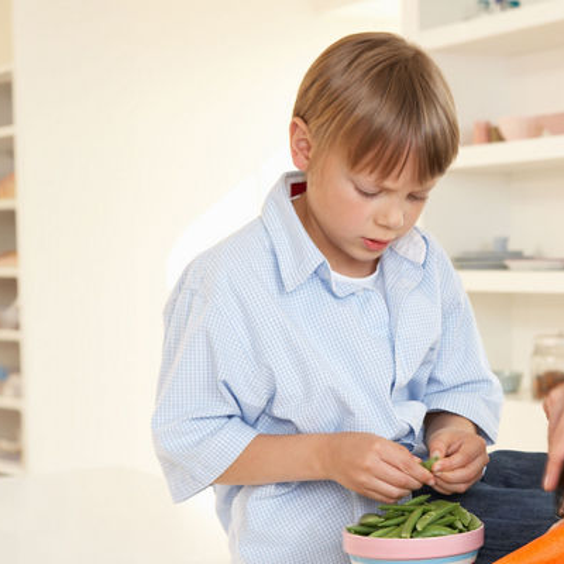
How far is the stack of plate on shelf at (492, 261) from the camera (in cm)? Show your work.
Edge pixels: (451, 258), (524, 258)
Real span ≈ 19.7 cm
Span in pixels = 524 − 451 = 73 px
Focal length ≈ 1350 px
Depth = focal length × real span ÷ span in pixels = 1350 × 19.7 ÷ 73 = 364.3 cm
